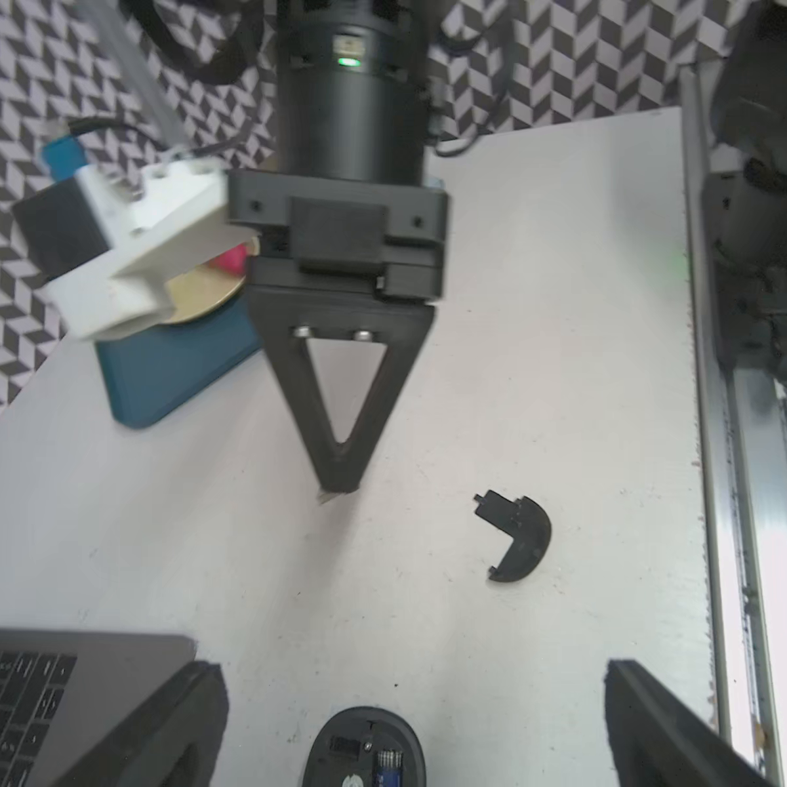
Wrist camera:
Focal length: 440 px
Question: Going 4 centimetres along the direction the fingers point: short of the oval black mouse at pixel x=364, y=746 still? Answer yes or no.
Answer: yes

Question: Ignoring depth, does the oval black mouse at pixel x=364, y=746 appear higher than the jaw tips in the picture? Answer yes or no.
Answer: no

